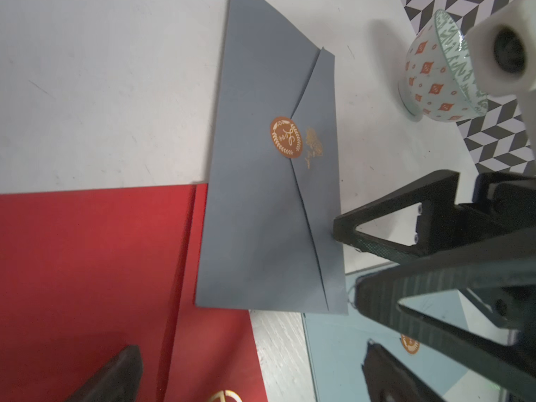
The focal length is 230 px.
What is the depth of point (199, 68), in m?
0.150
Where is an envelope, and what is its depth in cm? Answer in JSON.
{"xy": [270, 261], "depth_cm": 14.6}
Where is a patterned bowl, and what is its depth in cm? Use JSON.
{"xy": [439, 92], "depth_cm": 25.1}
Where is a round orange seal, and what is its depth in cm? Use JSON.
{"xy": [287, 138], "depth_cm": 17.5}
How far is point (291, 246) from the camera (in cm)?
15.6
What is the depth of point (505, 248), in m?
0.080
